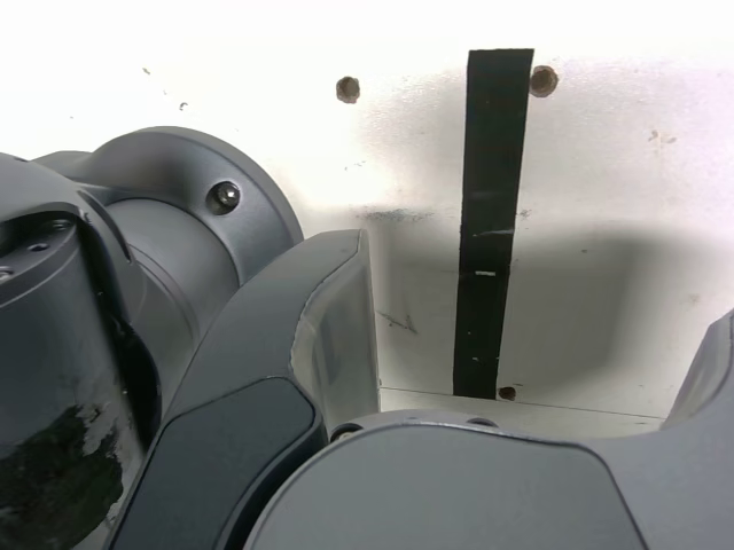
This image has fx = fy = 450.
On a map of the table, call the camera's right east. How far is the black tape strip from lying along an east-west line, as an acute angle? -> about 86°
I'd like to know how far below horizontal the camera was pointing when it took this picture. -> about 58°
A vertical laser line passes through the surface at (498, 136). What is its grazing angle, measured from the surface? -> about 90°
